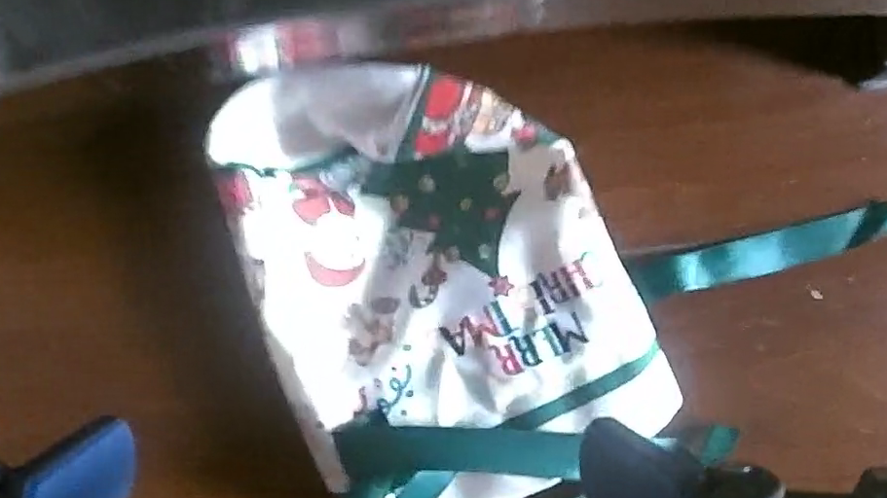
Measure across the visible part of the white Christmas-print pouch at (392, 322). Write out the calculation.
Actual span ≈ 13.3 cm
Endpoints: (277, 373), (607, 230)
Span in pixels = √((607 - 277)² + (373 - 230)²) = 360 px
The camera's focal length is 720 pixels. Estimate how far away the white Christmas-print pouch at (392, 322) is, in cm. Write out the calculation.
Distance from the camera = focal length × actual span / span in pixels = 720 × 13.3 / 360 = 26.6 cm
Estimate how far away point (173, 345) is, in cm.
30.8
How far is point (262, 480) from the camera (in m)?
0.292
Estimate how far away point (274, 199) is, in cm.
26.6
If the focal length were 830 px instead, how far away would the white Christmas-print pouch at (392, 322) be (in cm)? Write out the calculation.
Distance from the camera = focal length × actual span / span in pixels = 830 × 13.3 / 360 = 30.7 cm
